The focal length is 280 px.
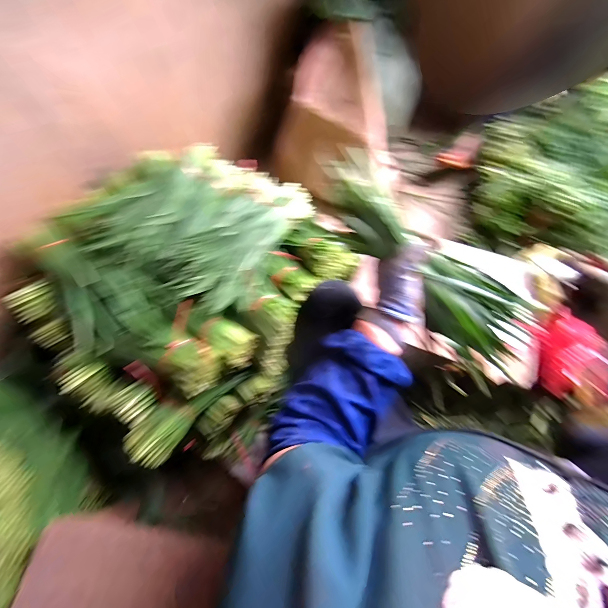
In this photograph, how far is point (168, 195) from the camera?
2.531 feet

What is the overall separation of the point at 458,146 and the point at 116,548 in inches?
67.44

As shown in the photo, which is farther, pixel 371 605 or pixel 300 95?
pixel 300 95

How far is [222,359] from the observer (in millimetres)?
625

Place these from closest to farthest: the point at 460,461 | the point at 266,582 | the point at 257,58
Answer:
the point at 266,582, the point at 460,461, the point at 257,58

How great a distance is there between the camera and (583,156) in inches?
44.01

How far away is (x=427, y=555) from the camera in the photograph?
17.0cm

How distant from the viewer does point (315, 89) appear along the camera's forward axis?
1044mm

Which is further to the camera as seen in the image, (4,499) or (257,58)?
(257,58)

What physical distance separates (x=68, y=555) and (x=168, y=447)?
8.67 inches

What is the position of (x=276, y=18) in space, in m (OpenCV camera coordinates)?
(-0.100, -1.043, 1.037)

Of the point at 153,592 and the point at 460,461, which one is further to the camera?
the point at 153,592

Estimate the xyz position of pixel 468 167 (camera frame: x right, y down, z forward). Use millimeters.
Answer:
(695, -574, 1197)

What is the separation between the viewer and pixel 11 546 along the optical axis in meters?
0.562

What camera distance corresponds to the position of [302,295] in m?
0.718

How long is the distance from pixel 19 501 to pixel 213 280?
2.062 ft

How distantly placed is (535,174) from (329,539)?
1.358 m

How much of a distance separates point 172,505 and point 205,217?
0.817 m

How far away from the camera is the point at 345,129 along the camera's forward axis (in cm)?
104.2

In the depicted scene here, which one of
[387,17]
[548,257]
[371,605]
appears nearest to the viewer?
[371,605]

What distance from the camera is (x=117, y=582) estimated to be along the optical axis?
1.618ft

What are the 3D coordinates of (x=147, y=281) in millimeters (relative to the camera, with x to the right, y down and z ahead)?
(-400, -58, 726)

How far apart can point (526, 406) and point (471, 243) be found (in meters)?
0.631
